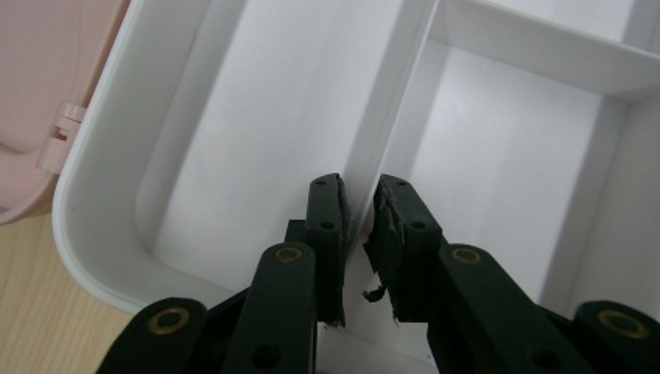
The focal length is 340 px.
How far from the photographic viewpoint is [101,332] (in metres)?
0.217

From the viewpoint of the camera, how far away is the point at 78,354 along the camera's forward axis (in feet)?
0.710

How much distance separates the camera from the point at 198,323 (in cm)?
5.7

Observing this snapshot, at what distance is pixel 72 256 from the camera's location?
7.4 centimetres

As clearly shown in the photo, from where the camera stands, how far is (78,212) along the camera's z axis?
94mm

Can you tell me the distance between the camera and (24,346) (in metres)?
0.218

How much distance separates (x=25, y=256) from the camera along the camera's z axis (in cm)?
22.1

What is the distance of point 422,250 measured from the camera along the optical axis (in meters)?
0.078

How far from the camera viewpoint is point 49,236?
0.222m

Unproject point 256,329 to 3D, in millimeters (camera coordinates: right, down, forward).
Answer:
(-12, 23, 54)
